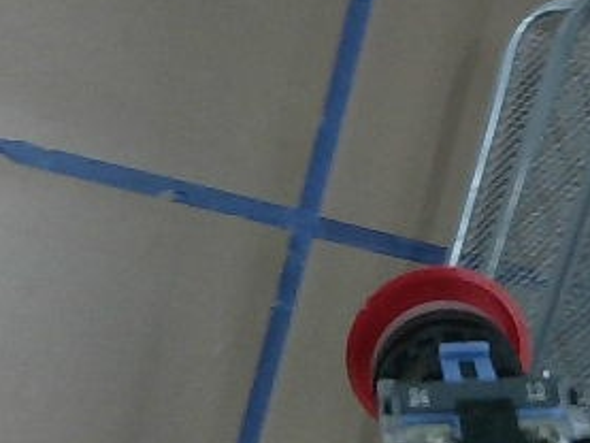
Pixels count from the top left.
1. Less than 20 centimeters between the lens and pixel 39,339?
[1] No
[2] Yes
1
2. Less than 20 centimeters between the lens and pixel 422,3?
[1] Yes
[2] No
2
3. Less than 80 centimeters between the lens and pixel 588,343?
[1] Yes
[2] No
1
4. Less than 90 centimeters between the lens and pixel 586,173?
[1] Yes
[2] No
1
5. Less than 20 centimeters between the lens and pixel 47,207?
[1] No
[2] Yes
1
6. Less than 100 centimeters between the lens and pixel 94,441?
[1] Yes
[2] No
1
